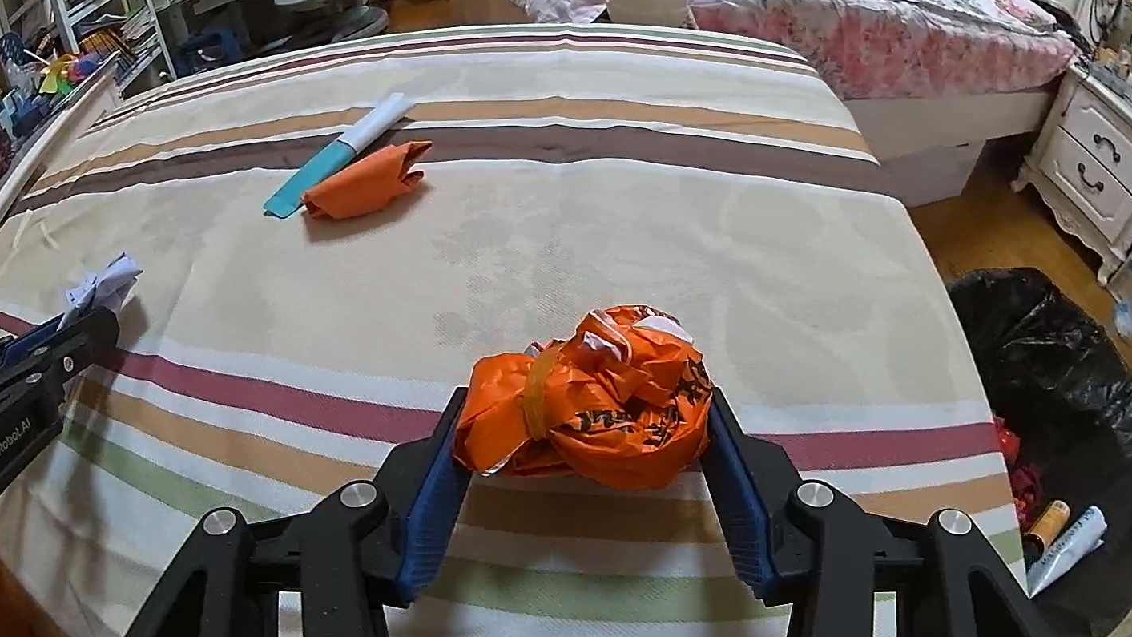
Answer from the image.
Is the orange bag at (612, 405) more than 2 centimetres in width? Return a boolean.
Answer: True
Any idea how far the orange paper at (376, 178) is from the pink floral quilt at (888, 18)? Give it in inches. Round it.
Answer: 34 inches
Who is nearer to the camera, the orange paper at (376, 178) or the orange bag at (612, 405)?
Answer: The nearer one is the orange bag.
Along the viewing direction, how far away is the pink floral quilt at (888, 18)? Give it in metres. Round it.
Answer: Looks like 0.64 metres.
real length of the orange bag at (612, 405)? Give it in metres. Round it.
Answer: I'd put the orange bag at (612, 405) at 0.05 metres.
